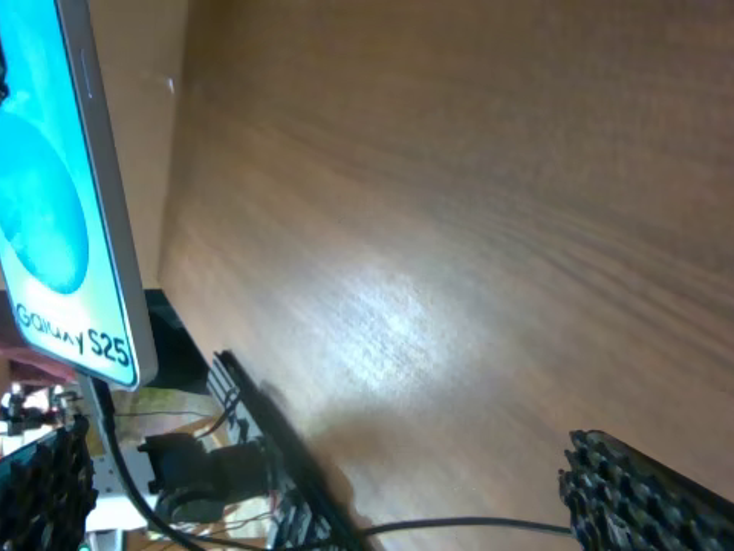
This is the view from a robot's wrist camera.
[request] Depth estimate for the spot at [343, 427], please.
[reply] 494 mm
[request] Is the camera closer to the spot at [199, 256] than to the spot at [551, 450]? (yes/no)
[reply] No
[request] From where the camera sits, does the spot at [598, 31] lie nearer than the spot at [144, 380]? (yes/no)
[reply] No
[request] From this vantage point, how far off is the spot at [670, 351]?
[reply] 271 mm
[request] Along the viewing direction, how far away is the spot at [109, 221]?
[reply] 118 mm
